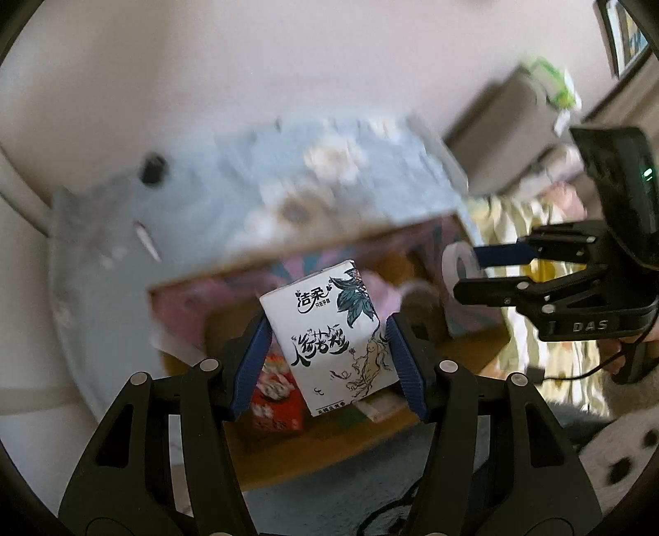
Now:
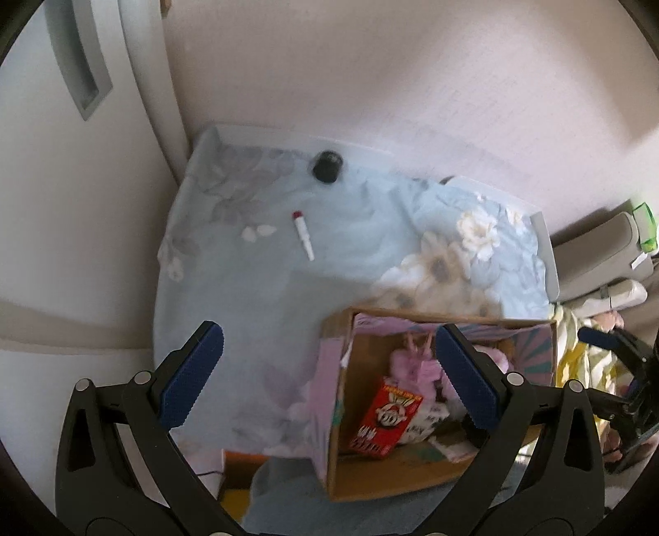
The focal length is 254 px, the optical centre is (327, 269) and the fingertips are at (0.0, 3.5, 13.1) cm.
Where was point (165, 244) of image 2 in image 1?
[52, 301]
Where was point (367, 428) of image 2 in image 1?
[258, 406]
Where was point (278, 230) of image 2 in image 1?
[128, 247]
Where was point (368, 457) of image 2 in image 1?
[286, 435]
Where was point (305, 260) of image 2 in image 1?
[153, 261]
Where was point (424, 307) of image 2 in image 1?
[286, 255]
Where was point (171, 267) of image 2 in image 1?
[63, 317]
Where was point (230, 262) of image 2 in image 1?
[101, 294]
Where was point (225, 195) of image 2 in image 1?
[88, 238]
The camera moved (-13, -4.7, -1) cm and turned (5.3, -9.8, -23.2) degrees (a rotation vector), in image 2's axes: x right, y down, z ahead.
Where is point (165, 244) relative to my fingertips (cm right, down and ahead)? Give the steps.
In image 1: (52, 301)
Lens distortion: too large to triangulate
Depth by eye ≈ 26.3 cm
Right of the camera ≈ -19.7 cm
Down from the camera ≈ -3.0 cm
From the fingertips = (right, down, depth) - fingertips = (-19.7, -3.0, 26.3) - (0.0, 3.5, 13.1) = (-19.7, -6.5, 13.2) cm
If I closed now, would that point be between the fingertips? no
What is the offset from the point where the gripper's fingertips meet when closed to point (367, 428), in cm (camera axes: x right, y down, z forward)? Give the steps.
In image 1: (258, 406)
Lens distortion: too large to triangulate
Depth by eye ≈ 23.4 cm
Right of the camera ≈ 4.3 cm
Down from the camera ≈ 17.3 cm
From the fingertips = (right, down, depth) - fingertips = (4.3, 17.3, 23.4) - (0.0, 3.5, 13.1) = (4.3, 13.8, 10.3) cm
If I closed now, would that point be between the fingertips? no
